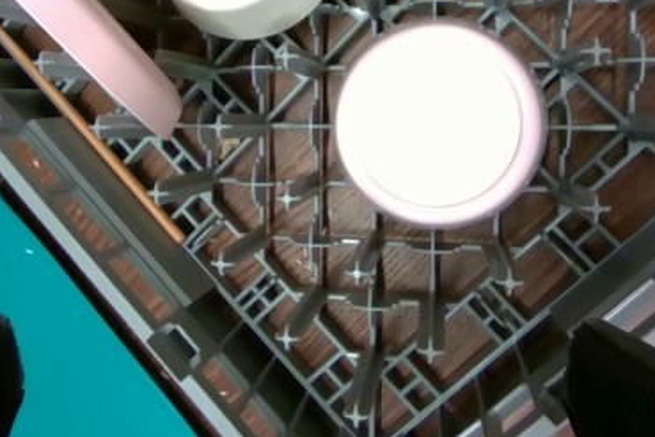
<question>Operator question: is the thin wooden stick seen at (25, 63) to the gripper's left in this view? Yes or no?</question>
<answer>yes</answer>
<question>How far does the TCP still need to travel forward to reach the level of the thin wooden stick seen at (25, 63) in centimetres? Use a full sentence.</question>
<answer>Ignoring sideways offset, the thin wooden stick seen at (25, 63) is ahead of the fingertips along the tool axis by 33.4 cm.</answer>
